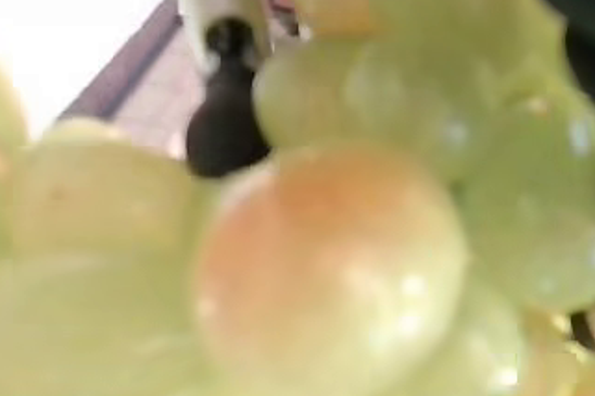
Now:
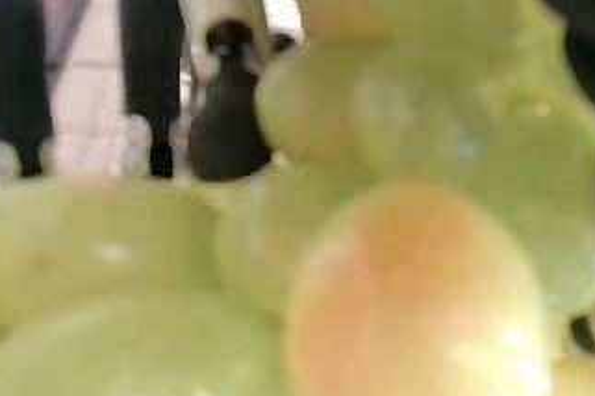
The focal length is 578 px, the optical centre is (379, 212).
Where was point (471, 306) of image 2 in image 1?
moved
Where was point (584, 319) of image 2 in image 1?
on the gripper
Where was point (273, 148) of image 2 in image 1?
on the gripper
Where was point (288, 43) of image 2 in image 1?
on the gripper
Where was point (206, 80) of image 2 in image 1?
on the gripper
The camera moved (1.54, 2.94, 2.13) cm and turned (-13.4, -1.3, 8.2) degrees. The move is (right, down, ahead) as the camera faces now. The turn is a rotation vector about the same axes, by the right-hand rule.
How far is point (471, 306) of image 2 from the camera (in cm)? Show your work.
In image 1: it moved, so can't triangulate
Estimated depth ≈ 6.0 cm
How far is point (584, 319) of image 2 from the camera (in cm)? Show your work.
In image 1: it moves with the camera, so can't triangulate
Estimated depth ≈ 8.3 cm
